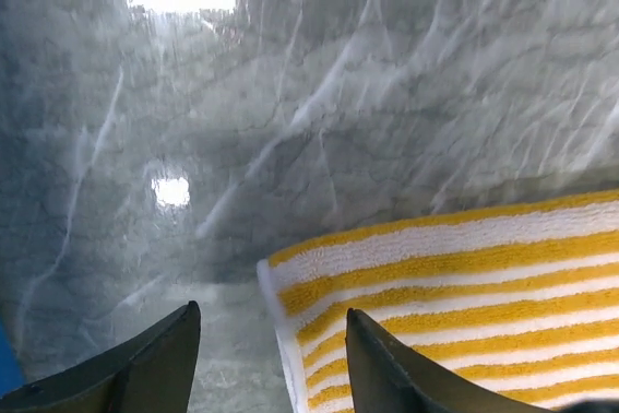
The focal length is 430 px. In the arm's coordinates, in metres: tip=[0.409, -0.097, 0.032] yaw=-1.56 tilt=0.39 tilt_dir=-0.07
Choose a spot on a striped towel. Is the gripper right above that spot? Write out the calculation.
Striped towel: at (516, 295)
Spot straight below the gripper: (272, 302)
Gap right in the picture ≈ 0.092 m
Gap up in the picture ≈ 0.002 m
Picture right, in the arm's axes = (cos(yaw), sin(yaw)) = (cos(-1.56), sin(-1.56)) = (0.011, -1.000)
Picture up, in the arm's axes = (-sin(yaw), cos(yaw)) = (1.000, 0.011)
Move = gap right * picture right + gap up * picture up = 0.092 * (0.011, -1.000) + 0.002 * (1.000, 0.011) = (0.003, -0.092) m
Goal = tip + move = (0.409, -0.097) + (0.003, -0.092) = (0.412, -0.189) m
Distance to move = sqrt(0.003^2 + (-0.092)^2) = 0.092 m
Lined up (within 0.02 m)? 0.092 >= 0.02, so no
